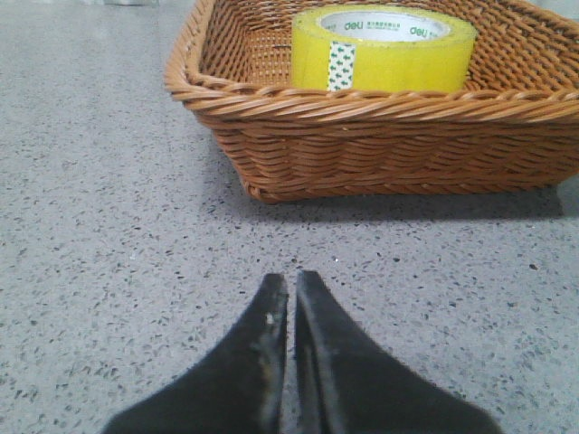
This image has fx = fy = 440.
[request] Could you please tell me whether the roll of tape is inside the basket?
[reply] Yes, it is.
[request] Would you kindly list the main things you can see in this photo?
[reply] A wicker basket, a yellow tape roll, a speckled surface and dark gripper fingers
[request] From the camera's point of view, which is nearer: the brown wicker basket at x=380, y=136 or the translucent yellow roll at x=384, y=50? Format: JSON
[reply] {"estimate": "brown wicker basket"}
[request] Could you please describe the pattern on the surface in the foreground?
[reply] The surface is grey with a fine pattern of light and dark speckles.
